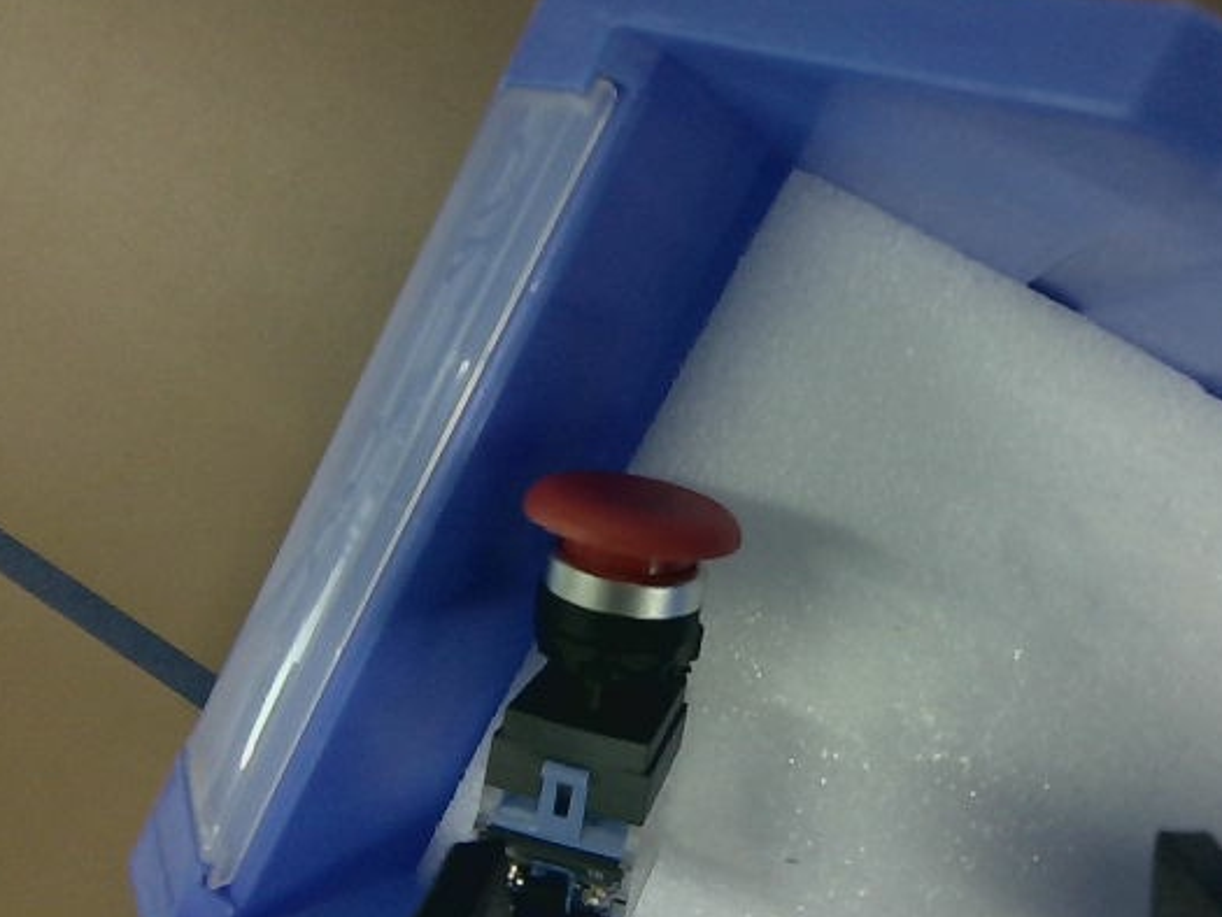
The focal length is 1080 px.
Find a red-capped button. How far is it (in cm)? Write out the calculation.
Location: (627, 527)
Edges: (525, 510), (738, 546)
Size in the image = sqrt((738 - 525)^2 + (546 - 510)^2) = 216 px
Real size ≈ 3.6 cm
Depth = focal length * real size / size in the image = 1080 * 3.6 / 216 = 18.0 cm
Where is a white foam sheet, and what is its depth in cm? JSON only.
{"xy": [1046, 613], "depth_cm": 21.0}
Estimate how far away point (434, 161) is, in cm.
24.7
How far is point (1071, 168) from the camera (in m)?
0.121
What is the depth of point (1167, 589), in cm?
20.7
